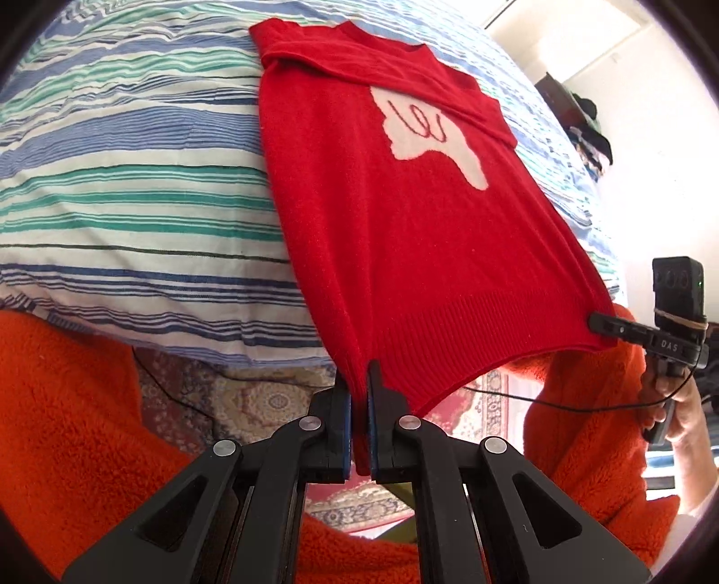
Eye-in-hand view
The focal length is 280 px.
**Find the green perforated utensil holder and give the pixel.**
not visible

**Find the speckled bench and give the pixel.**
not in the image

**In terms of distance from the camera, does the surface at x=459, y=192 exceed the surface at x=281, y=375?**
no

